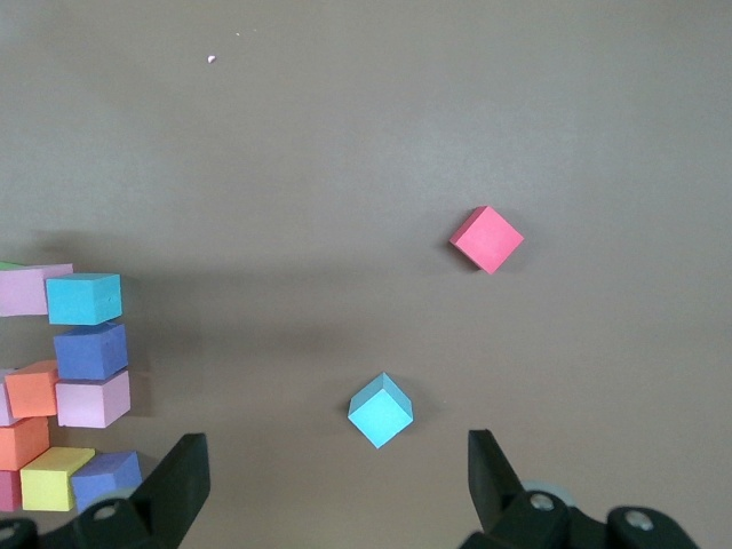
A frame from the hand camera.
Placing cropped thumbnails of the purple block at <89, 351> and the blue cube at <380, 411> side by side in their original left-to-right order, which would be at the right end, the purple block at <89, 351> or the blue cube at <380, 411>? the blue cube
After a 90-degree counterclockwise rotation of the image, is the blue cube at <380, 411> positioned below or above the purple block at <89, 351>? above
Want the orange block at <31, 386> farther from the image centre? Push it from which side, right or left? right
